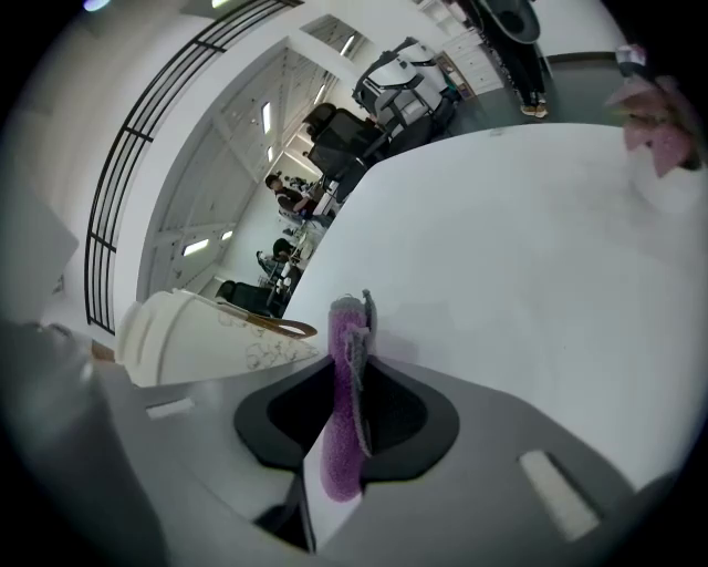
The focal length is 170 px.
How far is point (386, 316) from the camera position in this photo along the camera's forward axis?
0.578ft

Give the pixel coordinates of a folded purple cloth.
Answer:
(342,472)

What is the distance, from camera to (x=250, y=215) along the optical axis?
4.68m

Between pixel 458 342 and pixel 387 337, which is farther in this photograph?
pixel 387 337

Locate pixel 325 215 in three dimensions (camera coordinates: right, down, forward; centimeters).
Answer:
(-35.6, -82.3, 215.2)

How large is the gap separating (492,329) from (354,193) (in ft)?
1.39

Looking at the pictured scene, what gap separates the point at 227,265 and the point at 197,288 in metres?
1.24

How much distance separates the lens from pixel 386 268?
207 mm

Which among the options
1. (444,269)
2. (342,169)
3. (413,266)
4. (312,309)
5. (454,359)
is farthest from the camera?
(342,169)

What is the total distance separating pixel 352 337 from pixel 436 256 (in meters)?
0.12

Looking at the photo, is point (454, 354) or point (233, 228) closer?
point (454, 354)

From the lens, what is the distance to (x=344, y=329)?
96 millimetres

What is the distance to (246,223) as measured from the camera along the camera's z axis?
15.376 feet

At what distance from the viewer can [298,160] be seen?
15.629 feet

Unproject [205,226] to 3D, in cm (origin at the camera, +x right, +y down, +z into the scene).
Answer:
(-382.6, -130.9, 342.4)

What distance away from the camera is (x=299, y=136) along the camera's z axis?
4.65 meters

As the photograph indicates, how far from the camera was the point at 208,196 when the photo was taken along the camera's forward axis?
3089 mm

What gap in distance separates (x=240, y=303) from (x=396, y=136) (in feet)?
7.45
